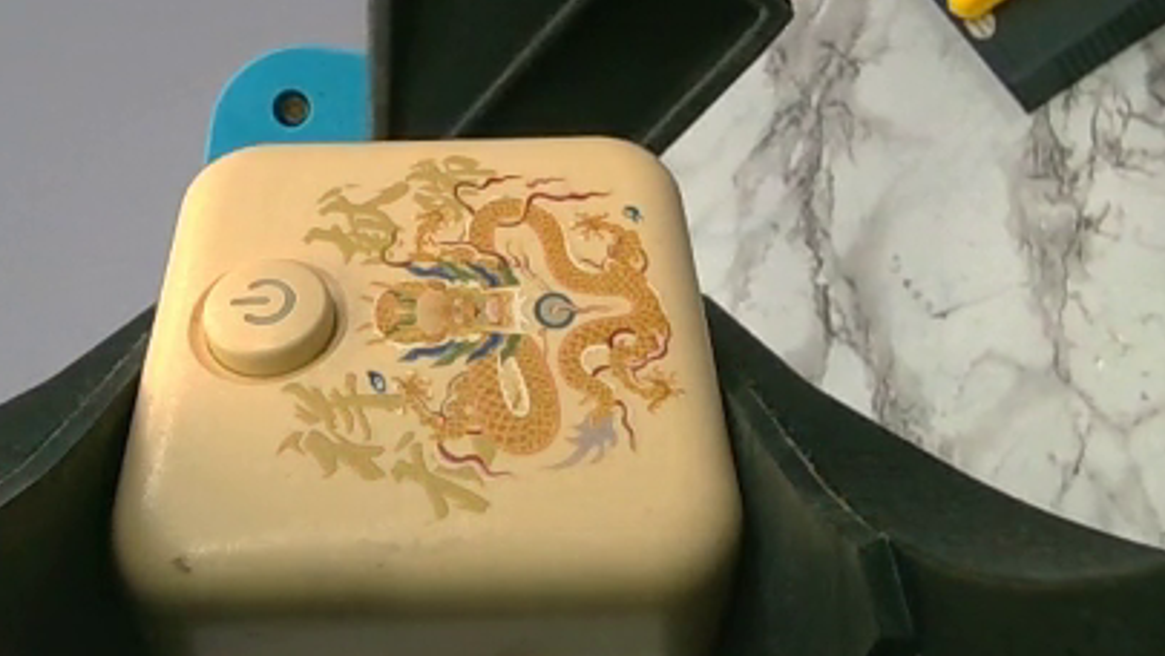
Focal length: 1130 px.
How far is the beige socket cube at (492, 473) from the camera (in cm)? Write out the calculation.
Real size ~ 5.3 cm
Endpoints: (125, 473), (732, 473)
Size in the image = 732 - 125 = 607 px
Distance from the camera = focal length * real size / size in the image = 1130 * 5.3 / 607 = 9.9 cm
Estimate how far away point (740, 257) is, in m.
0.599
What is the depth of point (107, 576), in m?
0.095
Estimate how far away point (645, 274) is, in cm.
11.6
